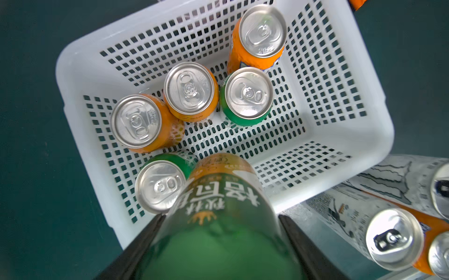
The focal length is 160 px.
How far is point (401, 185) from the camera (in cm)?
16.9
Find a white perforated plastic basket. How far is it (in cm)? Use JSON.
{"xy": [323, 136], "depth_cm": 26.2}
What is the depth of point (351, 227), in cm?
16.1
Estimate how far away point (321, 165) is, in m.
0.21
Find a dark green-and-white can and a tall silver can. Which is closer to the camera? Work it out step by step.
Dark green-and-white can: pixel (247, 94), depth ≈ 17.3 cm
Tall silver can: pixel (381, 229), depth ≈ 14.8 cm
Depths: 14.8 < 17.3
Answer: tall silver can
